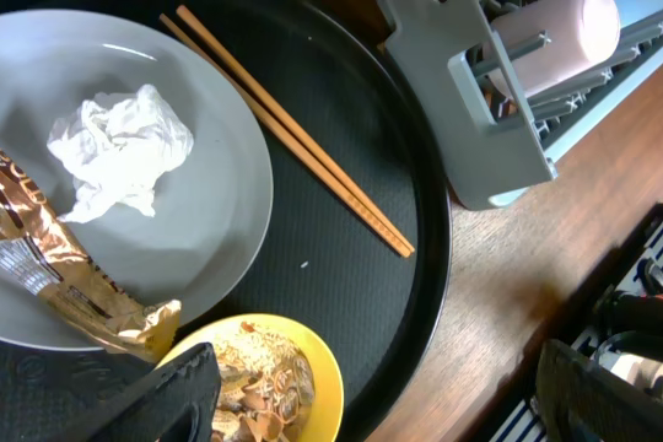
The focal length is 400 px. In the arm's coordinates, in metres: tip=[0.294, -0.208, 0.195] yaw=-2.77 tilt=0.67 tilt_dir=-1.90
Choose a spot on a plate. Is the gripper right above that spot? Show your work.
Plate: at (65, 54)
Spot straight below the gripper: (244, 278)
Error right in the picture ≈ -0.105 m
Error up in the picture ≈ 0.134 m
Picture right, in the arm's axes = (cos(yaw), sin(yaw)) = (cos(-2.77), sin(-2.77)) = (-0.932, -0.363)
Picture up, in the arm's axes = (-sin(yaw), cos(yaw)) = (0.363, -0.932)
Move = error right * picture right + error up * picture up = -0.105 * (-0.932, -0.363) + 0.134 * (0.363, -0.932) = (0.147, -0.087) m
Target = tip + move = (0.294, -0.208) + (0.147, -0.087) = (0.441, -0.295) m
Distance to move = sqrt(0.147^2 + (-0.087)^2) = 0.171 m
Lined up (within 0.02 m)? 0.171 >= 0.02, so no
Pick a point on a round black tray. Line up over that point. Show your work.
Round black tray: at (327, 278)
Spot straight below the gripper: (244, 278)
Error right in the picture ≈ 0.061 m
Error up in the picture ≈ -0.002 m
Picture right, in the arm's axes = (cos(yaw), sin(yaw)) = (cos(-2.77), sin(-2.77)) = (-0.932, -0.363)
Picture up, in the arm's axes = (-sin(yaw), cos(yaw)) = (0.363, -0.932)
Move = error right * picture right + error up * picture up = 0.061 * (-0.932, -0.363) + (-0.002) * (0.363, -0.932) = (-0.058, -0.020) m
Target = tip + move = (0.294, -0.208) + (-0.058, -0.020) = (0.236, -0.228) m
Distance to move = sqrt((-0.058)^2 + (-0.020)^2) = 0.061 m
Lined up before moving (within 0.02 m)? 0.061 >= 0.02, so no
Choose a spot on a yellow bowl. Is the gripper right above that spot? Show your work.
Yellow bowl: at (327, 413)
Spot straight below the gripper: (244, 278)
Error right in the picture ≈ 0.049 m
Error up in the picture ≈ -0.090 m
Picture right, in the arm's axes = (cos(yaw), sin(yaw)) = (cos(-2.77), sin(-2.77)) = (-0.932, -0.363)
Picture up, in the arm's axes = (-sin(yaw), cos(yaw)) = (0.363, -0.932)
Move = error right * picture right + error up * picture up = 0.049 * (-0.932, -0.363) + (-0.090) * (0.363, -0.932) = (-0.078, 0.066) m
Target = tip + move = (0.294, -0.208) + (-0.078, 0.066) = (0.216, -0.142) m
Distance to move = sqrt((-0.078)^2 + 0.066^2) = 0.102 m
Lined up (within 0.02 m)? 0.102 >= 0.02, so no
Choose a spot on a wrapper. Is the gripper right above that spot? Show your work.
Wrapper: at (34, 249)
Spot straight below the gripper: (244, 278)
Error right in the picture ≈ -0.111 m
Error up in the picture ≈ 0.022 m
Picture right, in the arm's axes = (cos(yaw), sin(yaw)) = (cos(-2.77), sin(-2.77)) = (-0.932, -0.363)
Picture up, in the arm's axes = (-sin(yaw), cos(yaw)) = (0.363, -0.932)
Move = error right * picture right + error up * picture up = -0.111 * (-0.932, -0.363) + 0.022 * (0.363, -0.932) = (0.111, 0.020) m
Target = tip + move = (0.294, -0.208) + (0.111, 0.020) = (0.405, -0.188) m
Distance to move = sqrt(0.111^2 + 0.020^2) = 0.113 m
Lined up (within 0.02 m)? 0.113 >= 0.02, so no
